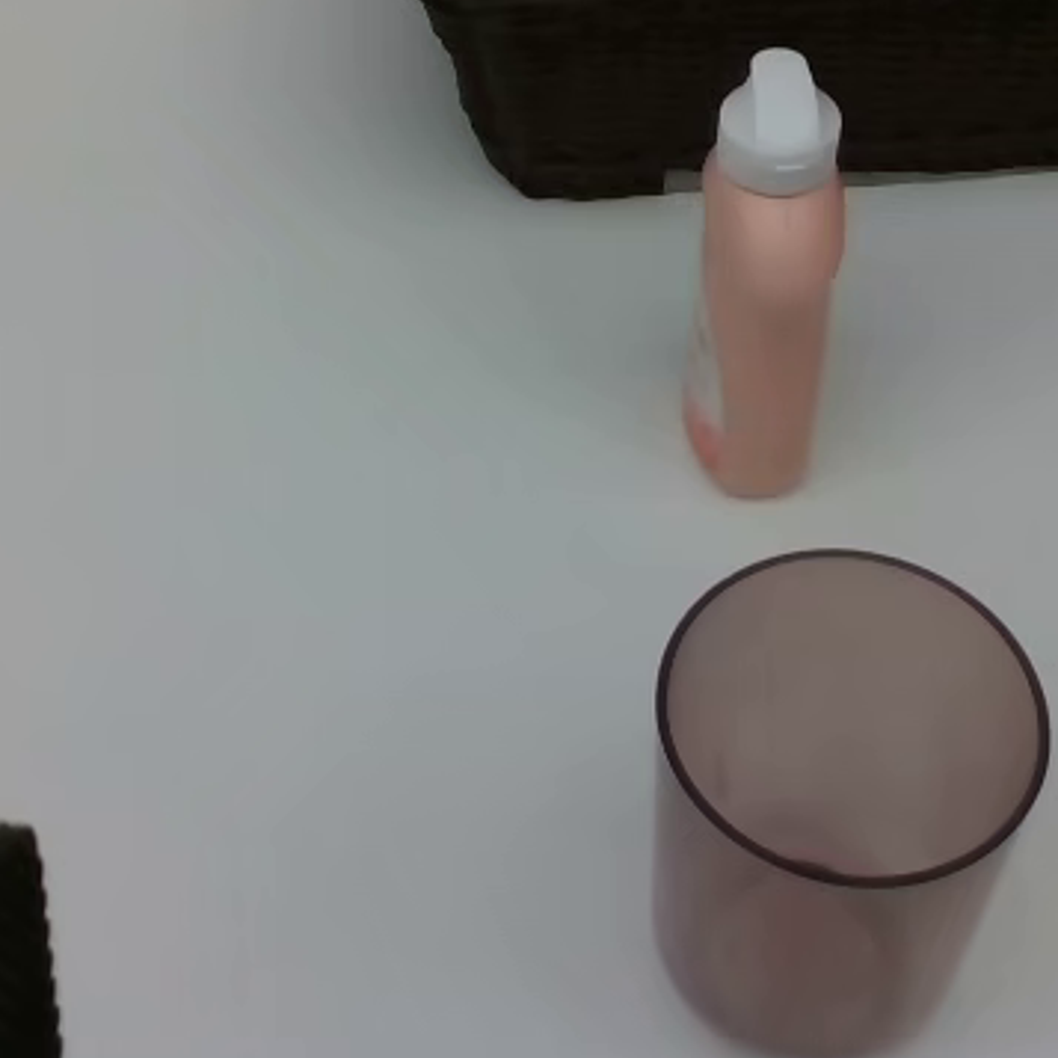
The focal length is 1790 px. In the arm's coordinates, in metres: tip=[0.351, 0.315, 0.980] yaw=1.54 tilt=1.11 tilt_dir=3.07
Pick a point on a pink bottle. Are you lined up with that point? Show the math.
Pink bottle: at (772, 185)
Where the gripper would land if it went straight down: below the image
Offset right in the image ≈ 0.060 m
Offset up in the image ≈ 0.249 m
Image right, in the arm's axes = (cos(yaw), sin(yaw)) = (cos(1.54), sin(1.54)) = (0.031, 1.000)
Image up, in the arm's axes = (-sin(yaw), cos(yaw)) = (-1.000, 0.031)
Move = offset right × image right + offset up × image up = 0.060 × (0.031, 1.000) + 0.249 × (-1.000, 0.031) = (-0.247, 0.068) m
Target = tip + move = (0.351, 0.315) + (-0.247, 0.068) = (0.104, 0.383) m
Length of the move = √((-0.247)² + 0.068²) = 0.256 m
Lined up (within 0.02 m)? 0.256 ≥ 0.02, so no
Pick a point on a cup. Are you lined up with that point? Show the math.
Cup: at (852, 715)
Where the gripper would land if it went straight down: below the image
Offset right in the image ≈ 0.075 m
Offset up in the image ≈ 0.137 m
Image right, in the arm's axes = (cos(yaw), sin(yaw)) = (cos(1.54), sin(1.54)) = (0.031, 1.000)
Image up, in the arm's axes = (-sin(yaw), cos(yaw)) = (-1.000, 0.031)
Move = offset right × image right + offset up × image up = 0.075 × (0.031, 1.000) + 0.137 × (-1.000, 0.031) = (-0.135, 0.079) m
Target = tip + move = (0.351, 0.315) + (-0.135, 0.079) = (0.216, 0.394) m
Length of the move = √((-0.135)² + 0.079²) = 0.156 m
Lined up (within 0.02 m)? 0.156 ≥ 0.02, so no
